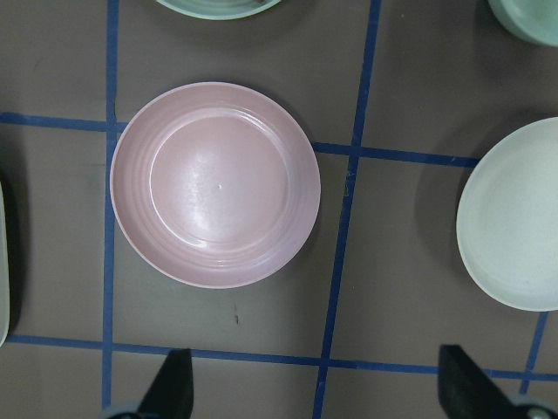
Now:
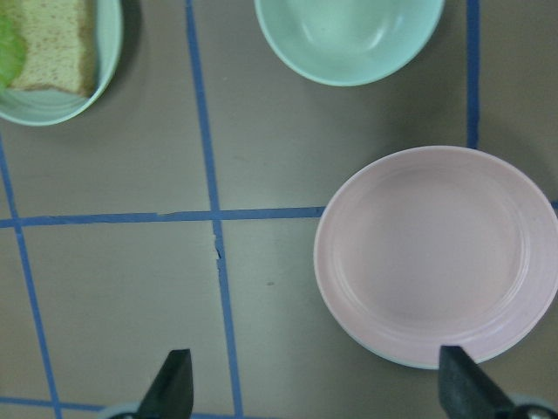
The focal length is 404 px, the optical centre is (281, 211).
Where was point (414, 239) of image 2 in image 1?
[535, 199]
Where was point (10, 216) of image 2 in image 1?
[104, 119]
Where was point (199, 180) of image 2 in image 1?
[348, 113]
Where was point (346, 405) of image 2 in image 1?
[432, 350]
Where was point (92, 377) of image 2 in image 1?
[165, 315]
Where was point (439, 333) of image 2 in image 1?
[536, 285]
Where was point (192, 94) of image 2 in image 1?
[364, 23]
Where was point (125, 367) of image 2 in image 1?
[210, 305]
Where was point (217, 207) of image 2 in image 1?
[359, 144]
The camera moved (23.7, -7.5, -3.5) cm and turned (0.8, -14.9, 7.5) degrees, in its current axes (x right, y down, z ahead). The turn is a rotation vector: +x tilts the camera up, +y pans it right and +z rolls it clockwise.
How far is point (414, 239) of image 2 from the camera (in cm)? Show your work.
In image 1: (535, 199)
Lens distortion: small
With the camera's turn undone = (535, 199) rotated by (-0.8, 14.9, -7.5) degrees = (710, 153)
Disparity in x = 710 - 414 = 296 px
Pixels from centre = 710 - 281 = 429 px
Depth = (focal length * move right - pixels from centre * move ahead) / disparity = (404 * 23.7 - 429 * (-3.5)) / 296 = (9574.8 - (-1501.5)) / 296 = 11076.3 / 296 = 37.4 cm
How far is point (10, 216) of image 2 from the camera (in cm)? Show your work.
In image 1: (104, 119)
Lens distortion: small
With the camera's turn undone = (104, 119) rotated by (-0.8, 14.9, -7.5) degrees = (210, 147)
Disparity in x = 210 - 10 = 200 px
Pixels from centre = 210 - 281 = -71 px
Depth = (focal length * move right - pixels from centre * move ahead) / disparity = (404 * 23.7 - (-71) * (-3.5)) / 200 = (9574.8 - 248.5) / 200 = 9326.3 / 200 = 46.6 cm
